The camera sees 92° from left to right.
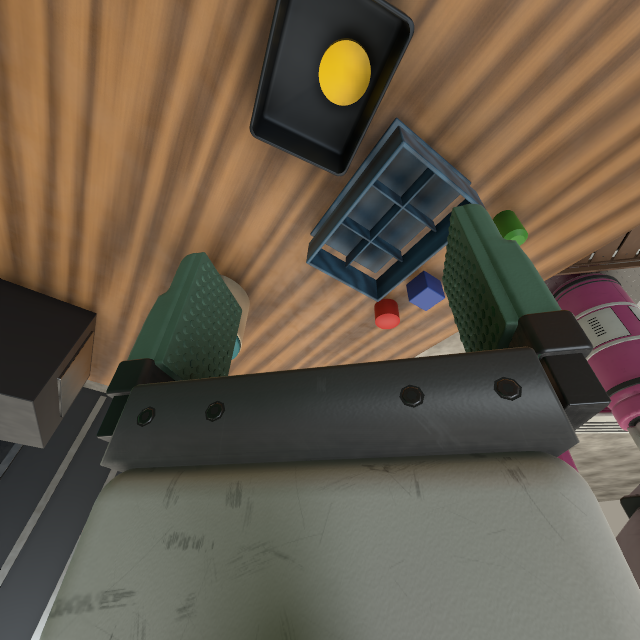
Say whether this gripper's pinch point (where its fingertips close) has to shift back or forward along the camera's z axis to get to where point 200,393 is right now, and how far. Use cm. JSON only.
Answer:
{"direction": "back", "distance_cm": 5.7}

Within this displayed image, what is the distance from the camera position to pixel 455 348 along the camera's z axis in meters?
2.003

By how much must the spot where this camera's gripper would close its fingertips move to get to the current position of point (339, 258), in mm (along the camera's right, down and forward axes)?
(31, -86, 410)

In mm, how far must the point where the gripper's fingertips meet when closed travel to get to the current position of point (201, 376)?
66

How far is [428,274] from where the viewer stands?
0.547 metres

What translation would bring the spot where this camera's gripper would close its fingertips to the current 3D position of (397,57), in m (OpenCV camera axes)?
(0.069, -0.224, 0.157)

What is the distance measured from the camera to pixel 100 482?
2.535 m

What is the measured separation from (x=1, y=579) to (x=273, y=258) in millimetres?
3051

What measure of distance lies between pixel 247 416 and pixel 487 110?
17.82 inches

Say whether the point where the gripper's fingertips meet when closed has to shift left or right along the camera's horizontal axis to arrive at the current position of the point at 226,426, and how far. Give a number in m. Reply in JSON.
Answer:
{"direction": "left", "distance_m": 0.024}

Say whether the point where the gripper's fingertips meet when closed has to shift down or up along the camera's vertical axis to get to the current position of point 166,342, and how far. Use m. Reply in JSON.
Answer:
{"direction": "down", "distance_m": 0.030}

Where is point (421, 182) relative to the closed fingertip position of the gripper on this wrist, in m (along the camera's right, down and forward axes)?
(0.127, -0.154, 0.263)

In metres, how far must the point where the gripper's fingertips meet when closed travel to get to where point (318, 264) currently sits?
0.335

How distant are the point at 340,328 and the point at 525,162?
0.429m

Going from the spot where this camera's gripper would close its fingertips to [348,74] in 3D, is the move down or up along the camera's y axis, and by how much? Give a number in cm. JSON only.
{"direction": "up", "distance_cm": 24.1}

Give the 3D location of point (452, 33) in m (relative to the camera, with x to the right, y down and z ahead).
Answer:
(0.136, -0.294, 0.313)

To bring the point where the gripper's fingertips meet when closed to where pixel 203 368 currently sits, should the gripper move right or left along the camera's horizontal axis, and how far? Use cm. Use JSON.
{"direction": "left", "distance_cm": 4.7}

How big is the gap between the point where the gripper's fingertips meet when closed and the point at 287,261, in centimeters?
43.6

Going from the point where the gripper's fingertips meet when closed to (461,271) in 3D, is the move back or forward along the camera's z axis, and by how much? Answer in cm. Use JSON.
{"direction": "back", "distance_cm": 2.7}

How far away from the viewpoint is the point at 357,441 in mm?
58
